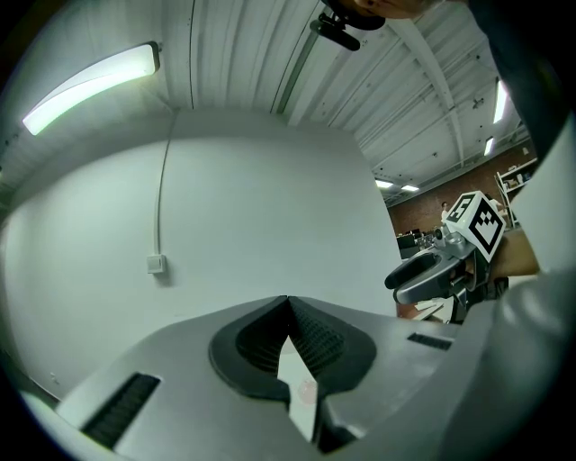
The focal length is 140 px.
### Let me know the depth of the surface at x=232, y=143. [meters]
0.816 m

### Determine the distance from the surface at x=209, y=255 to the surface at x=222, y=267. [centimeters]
9.2 cm

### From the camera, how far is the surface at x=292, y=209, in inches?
33.6 in

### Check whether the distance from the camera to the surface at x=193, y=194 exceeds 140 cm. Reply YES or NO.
NO

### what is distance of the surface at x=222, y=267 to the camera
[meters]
0.622 m

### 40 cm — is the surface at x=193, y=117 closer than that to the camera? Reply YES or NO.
NO

